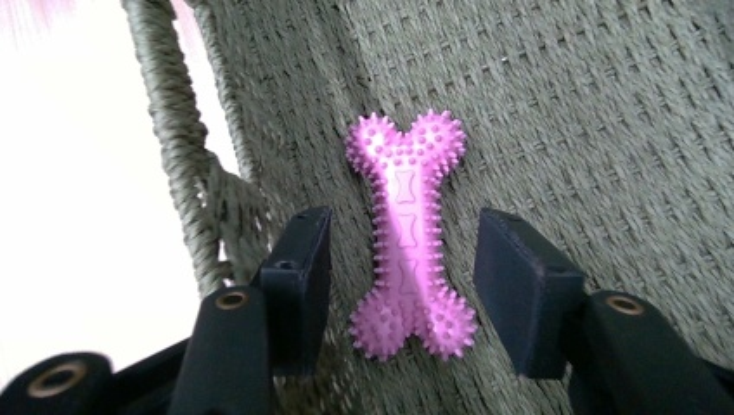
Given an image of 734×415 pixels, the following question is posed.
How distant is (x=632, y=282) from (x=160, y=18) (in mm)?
222

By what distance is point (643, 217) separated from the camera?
0.602 feet

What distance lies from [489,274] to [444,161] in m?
0.088

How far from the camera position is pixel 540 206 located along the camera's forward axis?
7.53 inches

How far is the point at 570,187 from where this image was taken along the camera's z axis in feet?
0.624

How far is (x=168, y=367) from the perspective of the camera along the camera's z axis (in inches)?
2.55

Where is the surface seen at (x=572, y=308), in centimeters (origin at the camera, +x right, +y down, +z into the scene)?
(3.9, 1.9, 7.2)

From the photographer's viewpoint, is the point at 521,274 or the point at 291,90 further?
the point at 291,90

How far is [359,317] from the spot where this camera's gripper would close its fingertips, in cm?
7.7

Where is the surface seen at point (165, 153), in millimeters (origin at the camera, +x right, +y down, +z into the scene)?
(-52, -14, 97)

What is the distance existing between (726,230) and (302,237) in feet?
0.675

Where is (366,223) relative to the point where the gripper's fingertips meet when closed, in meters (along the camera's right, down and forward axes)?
(-0.009, 0.003, 0.092)

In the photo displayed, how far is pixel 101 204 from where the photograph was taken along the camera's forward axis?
24.1 cm

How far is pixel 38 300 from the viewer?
24.1 cm

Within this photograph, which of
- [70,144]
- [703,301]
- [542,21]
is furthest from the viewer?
[70,144]

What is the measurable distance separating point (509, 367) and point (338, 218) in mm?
115

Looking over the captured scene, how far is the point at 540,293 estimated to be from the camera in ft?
0.236

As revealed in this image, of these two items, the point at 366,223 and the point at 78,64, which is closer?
the point at 366,223

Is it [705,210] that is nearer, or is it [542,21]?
[705,210]

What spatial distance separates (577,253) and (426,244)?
0.257ft

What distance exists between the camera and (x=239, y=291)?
70mm

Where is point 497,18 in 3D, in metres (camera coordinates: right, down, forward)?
(0.072, -0.104, 0.205)

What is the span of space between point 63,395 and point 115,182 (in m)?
0.231

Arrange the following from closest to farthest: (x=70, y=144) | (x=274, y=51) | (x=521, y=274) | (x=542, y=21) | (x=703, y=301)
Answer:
(x=521, y=274), (x=703, y=301), (x=542, y=21), (x=274, y=51), (x=70, y=144)

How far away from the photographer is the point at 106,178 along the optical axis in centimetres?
24.2

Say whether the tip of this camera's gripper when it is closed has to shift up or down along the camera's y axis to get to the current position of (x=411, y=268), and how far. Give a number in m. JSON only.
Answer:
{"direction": "down", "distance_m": 0.022}

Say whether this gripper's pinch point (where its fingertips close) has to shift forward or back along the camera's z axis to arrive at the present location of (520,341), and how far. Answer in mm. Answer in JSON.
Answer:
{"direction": "back", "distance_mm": 33}
